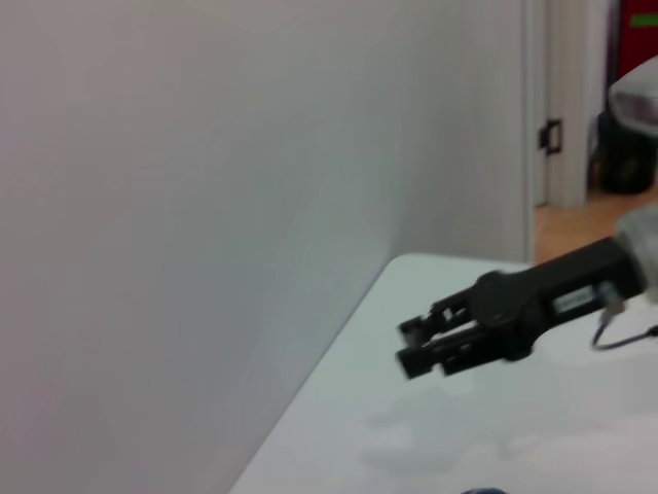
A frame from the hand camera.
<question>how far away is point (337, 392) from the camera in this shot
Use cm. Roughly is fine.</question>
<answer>~57 centimetres</answer>
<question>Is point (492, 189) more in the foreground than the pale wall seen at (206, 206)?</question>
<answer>No</answer>
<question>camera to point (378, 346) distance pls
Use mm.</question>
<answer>~612 millimetres</answer>
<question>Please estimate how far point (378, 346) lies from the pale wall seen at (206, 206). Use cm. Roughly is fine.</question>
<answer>~25 centimetres</answer>
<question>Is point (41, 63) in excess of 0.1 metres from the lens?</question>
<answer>Yes</answer>
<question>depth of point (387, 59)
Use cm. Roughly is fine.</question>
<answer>~68 centimetres</answer>
